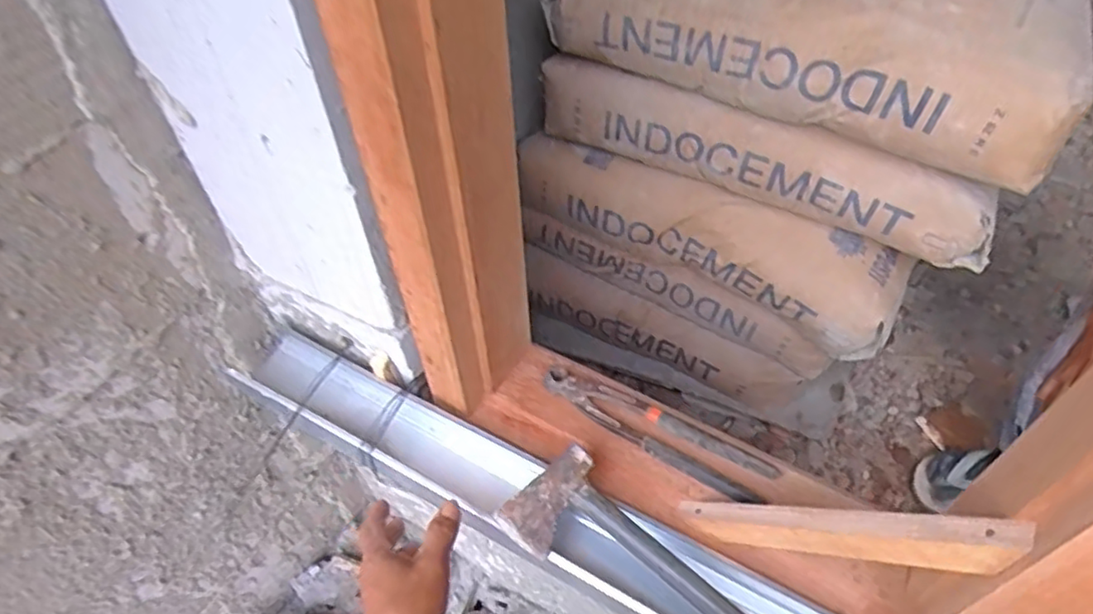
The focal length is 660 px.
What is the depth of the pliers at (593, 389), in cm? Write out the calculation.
Edges: (548, 369), (774, 478)
Physical span across the view ≈ 22.8 cm
Span in pixels = sqrt((774 - 548)^2 + (478 - 369)^2) = 251 px
Depth = focal length * physical span / span in pixels = 660 * 22.8 / 251 = 60.0 cm
